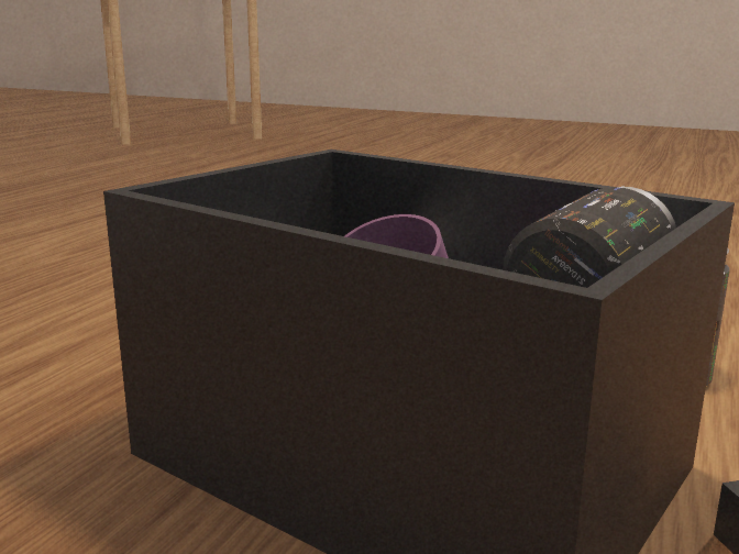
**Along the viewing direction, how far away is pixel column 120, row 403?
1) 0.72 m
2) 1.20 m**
1

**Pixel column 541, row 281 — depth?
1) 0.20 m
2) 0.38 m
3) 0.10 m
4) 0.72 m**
2

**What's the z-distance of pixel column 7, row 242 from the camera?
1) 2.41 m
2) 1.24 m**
2

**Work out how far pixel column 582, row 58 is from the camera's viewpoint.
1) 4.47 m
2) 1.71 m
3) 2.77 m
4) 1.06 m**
3

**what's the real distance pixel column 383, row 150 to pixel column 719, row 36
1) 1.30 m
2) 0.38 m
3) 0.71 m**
1

